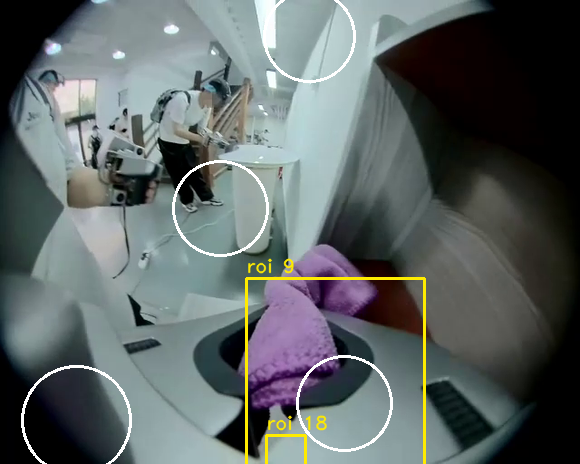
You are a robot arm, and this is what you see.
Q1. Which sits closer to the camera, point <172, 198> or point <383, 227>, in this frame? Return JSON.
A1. {"answer": "point <383, 227>"}

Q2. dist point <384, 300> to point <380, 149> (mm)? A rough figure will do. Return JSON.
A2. {"answer_mm": 159}

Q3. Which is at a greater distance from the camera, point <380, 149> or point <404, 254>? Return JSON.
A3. {"answer": "point <404, 254>"}

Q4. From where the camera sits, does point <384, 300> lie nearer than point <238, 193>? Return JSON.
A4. {"answer": true}

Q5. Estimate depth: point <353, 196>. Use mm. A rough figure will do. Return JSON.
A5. {"answer_mm": 121}

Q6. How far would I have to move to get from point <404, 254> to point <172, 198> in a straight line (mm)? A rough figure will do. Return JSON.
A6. {"answer_mm": 2404}

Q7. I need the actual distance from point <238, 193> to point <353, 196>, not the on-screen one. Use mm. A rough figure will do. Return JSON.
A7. {"answer_mm": 810}

